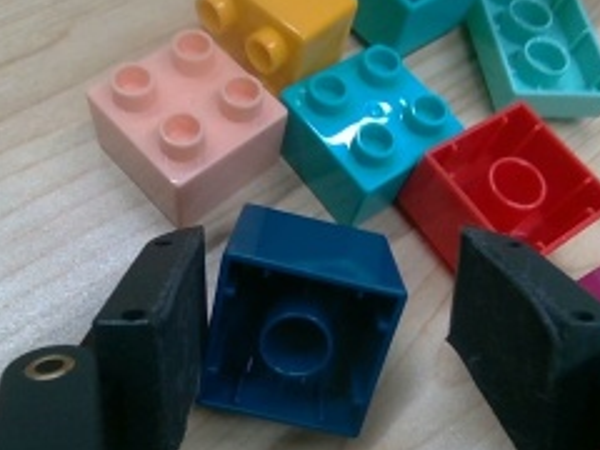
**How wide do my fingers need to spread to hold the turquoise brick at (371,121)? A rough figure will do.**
Roughly 3 centimeters

